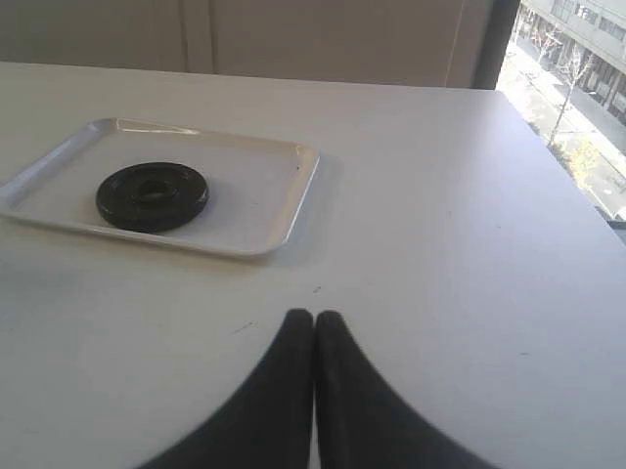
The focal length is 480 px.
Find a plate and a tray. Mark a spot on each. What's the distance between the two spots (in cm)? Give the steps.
Plate: pixel (152, 195), depth ~ 40.7 cm
Tray: pixel (265, 195), depth ~ 43.6 cm
Offset in the image plane ~ 9.2 cm
Depth offset = 43.6 - 40.7 = 2.9 cm
Total distance = sqrt(offset in the image plane**2 + depth offset**2) = sqrt(9.2**2 + 2.9**2) = 9.6 cm
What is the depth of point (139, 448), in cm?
24.4
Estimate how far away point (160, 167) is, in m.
0.44
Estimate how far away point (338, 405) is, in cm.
7.6
